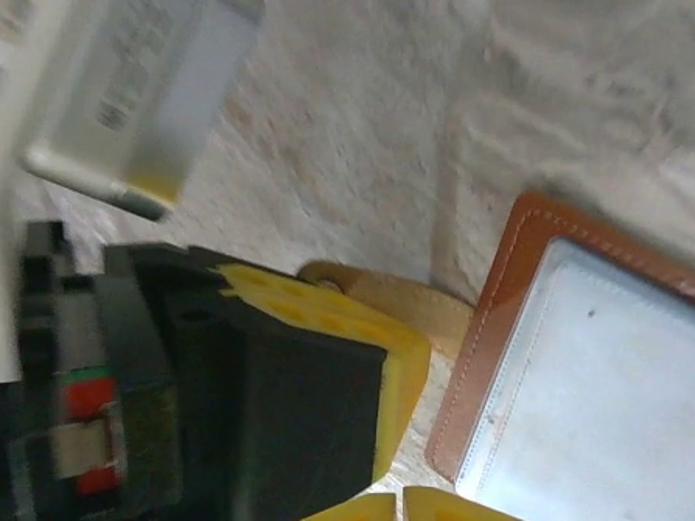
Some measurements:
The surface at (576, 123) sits 0.14m from the camera.
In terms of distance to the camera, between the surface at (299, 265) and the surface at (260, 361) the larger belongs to the surface at (299, 265).
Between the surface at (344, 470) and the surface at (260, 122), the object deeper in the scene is the surface at (260, 122).
